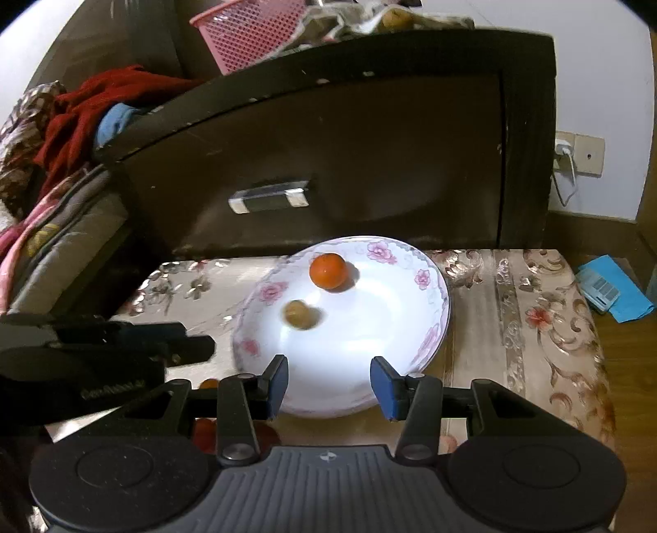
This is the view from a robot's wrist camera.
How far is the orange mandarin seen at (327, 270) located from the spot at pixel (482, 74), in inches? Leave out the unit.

8.6

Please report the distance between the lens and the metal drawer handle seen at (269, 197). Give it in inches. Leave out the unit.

11.4

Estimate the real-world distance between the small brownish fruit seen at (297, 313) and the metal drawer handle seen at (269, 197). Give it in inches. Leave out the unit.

4.8

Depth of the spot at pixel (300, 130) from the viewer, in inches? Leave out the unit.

9.7

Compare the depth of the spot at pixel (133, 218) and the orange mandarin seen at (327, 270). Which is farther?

spot at pixel (133, 218)

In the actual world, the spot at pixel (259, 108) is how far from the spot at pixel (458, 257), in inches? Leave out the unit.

9.3

